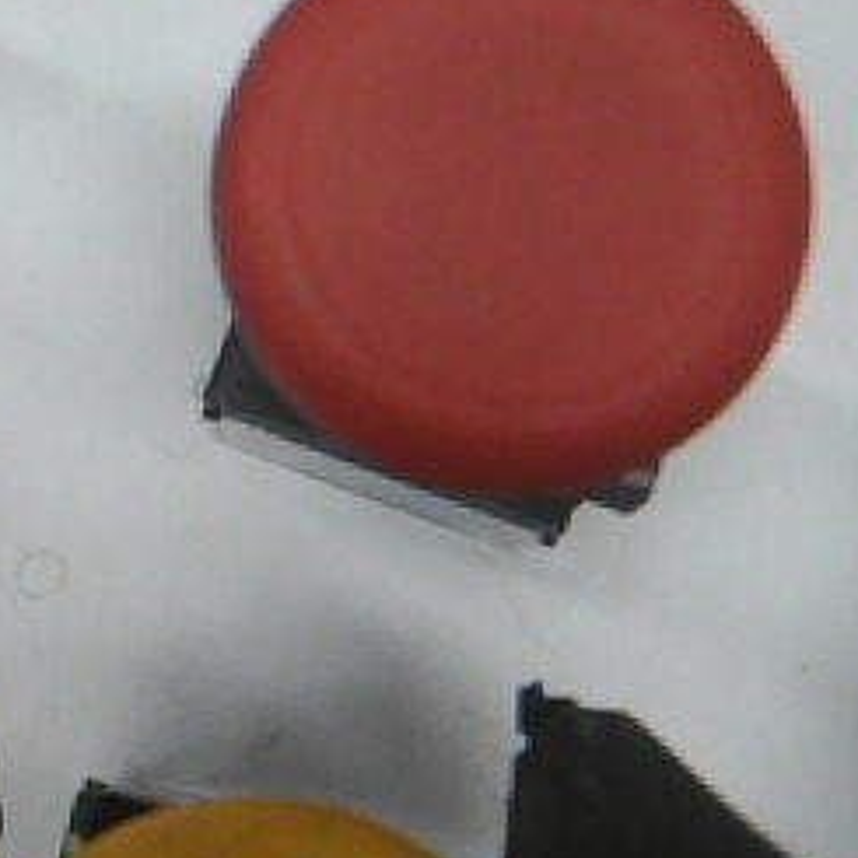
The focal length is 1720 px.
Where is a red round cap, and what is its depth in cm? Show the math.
Position in the image: (509, 190)
Edges: (215, 199), (807, 199)
Apparent size = 807 − 215 = 592 px
Physical size ≈ 3.8 cm
Distance from the camera = focal length × physical size / apparent size = 1720 × 3.8 / 592 = 11.0 cm
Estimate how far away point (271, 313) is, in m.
0.110
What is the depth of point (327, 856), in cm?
10.4
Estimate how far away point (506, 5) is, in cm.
11.2
